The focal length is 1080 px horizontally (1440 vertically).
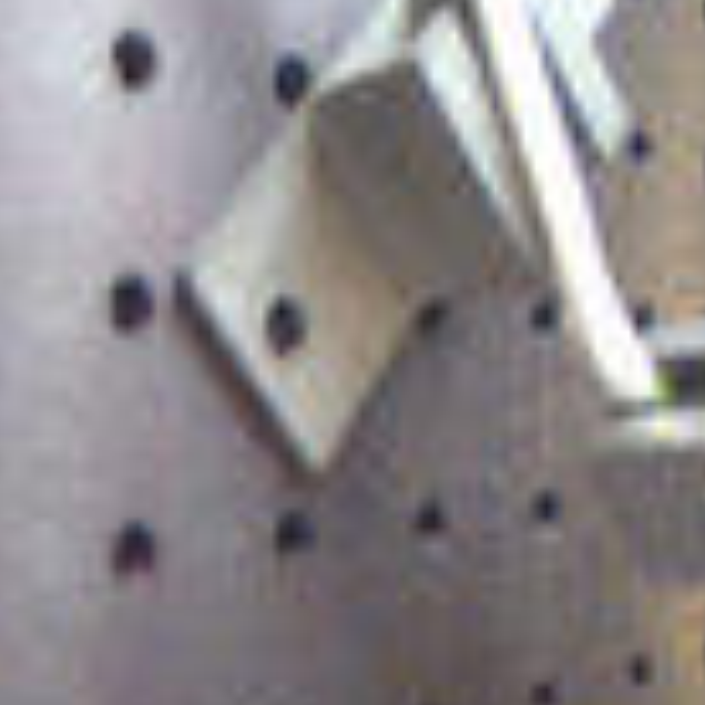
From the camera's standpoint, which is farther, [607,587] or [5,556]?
[607,587]

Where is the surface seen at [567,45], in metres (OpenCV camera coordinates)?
(0.030, -0.033, 0.147)

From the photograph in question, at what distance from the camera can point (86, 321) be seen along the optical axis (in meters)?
0.14

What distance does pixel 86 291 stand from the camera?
13.8cm

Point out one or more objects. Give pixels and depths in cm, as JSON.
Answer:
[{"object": "fixture", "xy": [393, 209], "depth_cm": 15.4}]

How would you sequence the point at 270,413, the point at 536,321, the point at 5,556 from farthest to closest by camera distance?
the point at 536,321, the point at 270,413, the point at 5,556

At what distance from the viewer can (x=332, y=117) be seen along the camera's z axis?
0.496ft

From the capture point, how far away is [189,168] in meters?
0.15

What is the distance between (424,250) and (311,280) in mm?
17

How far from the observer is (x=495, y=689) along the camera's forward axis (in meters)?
0.17

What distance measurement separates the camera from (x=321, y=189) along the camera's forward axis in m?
0.15

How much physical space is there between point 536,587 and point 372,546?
1.37 inches

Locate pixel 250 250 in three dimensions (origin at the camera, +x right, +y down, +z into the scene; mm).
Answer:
(-14, -11, 148)

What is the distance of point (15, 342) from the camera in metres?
0.13

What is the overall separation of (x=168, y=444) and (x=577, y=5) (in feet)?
0.30

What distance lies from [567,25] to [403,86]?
0.03 m

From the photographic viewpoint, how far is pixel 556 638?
0.601 feet

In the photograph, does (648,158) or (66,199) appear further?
(648,158)
